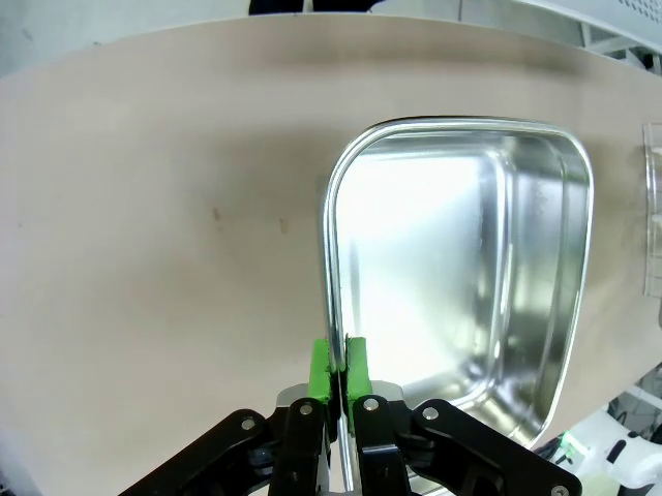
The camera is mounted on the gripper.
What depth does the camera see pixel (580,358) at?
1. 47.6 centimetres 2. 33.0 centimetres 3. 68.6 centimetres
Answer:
1
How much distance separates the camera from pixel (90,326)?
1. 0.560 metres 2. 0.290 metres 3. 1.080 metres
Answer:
2
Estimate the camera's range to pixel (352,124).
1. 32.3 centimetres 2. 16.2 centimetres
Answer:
1
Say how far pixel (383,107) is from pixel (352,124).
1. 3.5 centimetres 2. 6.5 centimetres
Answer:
1
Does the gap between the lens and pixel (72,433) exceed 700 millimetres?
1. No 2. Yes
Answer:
1
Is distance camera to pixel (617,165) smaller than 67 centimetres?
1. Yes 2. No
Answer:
1
